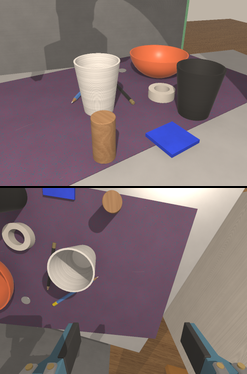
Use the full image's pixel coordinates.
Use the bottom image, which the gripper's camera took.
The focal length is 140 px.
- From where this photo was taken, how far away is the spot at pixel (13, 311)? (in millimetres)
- 390 mm
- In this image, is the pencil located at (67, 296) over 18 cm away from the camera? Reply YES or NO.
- YES
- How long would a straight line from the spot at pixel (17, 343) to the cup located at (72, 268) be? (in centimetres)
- 60.1 cm
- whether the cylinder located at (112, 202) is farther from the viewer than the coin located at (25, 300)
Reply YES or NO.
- NO
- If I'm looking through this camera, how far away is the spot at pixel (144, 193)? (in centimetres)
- 29.0 cm
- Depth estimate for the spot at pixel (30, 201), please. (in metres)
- 0.288 m
